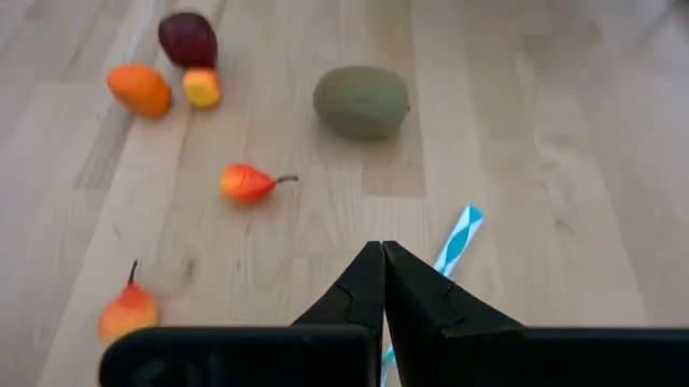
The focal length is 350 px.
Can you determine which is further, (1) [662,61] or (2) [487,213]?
(1) [662,61]

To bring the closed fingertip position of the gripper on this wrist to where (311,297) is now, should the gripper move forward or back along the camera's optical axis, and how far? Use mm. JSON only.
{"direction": "forward", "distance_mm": 120}

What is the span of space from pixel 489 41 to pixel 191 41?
0.282m

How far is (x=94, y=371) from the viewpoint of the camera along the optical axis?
0.679 ft

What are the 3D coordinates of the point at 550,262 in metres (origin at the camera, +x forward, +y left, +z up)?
(0.241, -0.141, -0.046)

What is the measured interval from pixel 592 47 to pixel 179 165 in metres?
0.408

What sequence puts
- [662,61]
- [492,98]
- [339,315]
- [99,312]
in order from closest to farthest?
[339,315] < [99,312] < [492,98] < [662,61]

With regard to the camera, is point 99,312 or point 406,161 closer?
point 99,312

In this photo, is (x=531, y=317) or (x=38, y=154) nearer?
(x=531, y=317)

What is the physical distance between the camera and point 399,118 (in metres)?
0.257

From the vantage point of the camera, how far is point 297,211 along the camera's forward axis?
25.8 cm

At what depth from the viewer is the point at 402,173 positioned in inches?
10.80

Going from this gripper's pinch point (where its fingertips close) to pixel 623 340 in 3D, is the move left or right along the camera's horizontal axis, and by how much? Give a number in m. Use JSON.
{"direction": "right", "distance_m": 0.017}

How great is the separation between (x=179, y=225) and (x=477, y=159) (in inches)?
9.25

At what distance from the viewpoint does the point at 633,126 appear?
30.0 centimetres

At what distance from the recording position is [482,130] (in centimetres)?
29.6

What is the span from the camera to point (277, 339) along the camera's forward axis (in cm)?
3.5

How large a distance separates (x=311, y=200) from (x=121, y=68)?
190 millimetres

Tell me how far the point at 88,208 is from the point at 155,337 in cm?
28.4

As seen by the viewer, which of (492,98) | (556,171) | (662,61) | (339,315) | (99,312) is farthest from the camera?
(662,61)

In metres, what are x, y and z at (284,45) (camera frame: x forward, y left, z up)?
(0.342, 0.062, 0.149)

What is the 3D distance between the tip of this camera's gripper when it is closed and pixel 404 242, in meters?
0.142

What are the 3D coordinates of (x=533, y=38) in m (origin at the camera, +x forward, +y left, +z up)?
(0.353, -0.190, 0.163)

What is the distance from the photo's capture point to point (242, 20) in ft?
1.174

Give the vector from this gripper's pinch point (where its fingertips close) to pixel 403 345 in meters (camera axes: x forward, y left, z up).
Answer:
(-0.030, -0.002, -0.015)

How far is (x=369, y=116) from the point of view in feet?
0.818

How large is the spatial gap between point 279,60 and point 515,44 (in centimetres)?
23.6
